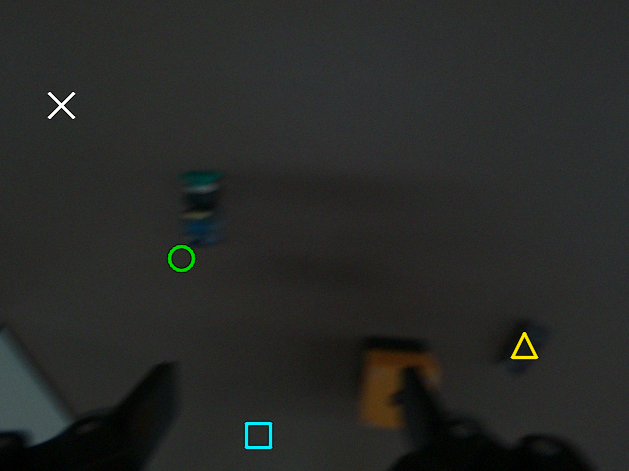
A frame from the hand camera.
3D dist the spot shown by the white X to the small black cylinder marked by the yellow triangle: 57.2 cm.
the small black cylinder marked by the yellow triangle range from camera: 43.1 cm.
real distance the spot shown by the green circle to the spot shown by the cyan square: 26.4 cm.
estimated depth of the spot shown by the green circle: 44.2 cm.
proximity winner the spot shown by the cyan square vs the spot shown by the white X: The spot shown by the white X.
